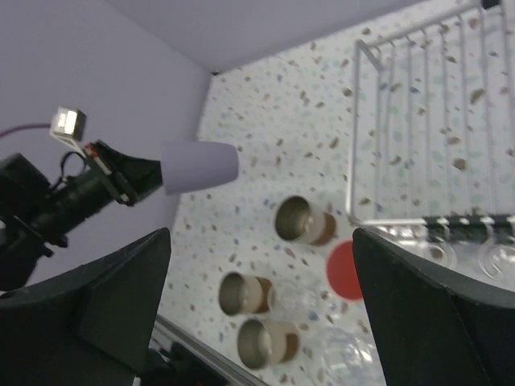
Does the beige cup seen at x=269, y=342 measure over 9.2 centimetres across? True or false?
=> false
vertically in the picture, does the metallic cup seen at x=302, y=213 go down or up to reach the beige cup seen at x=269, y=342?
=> down
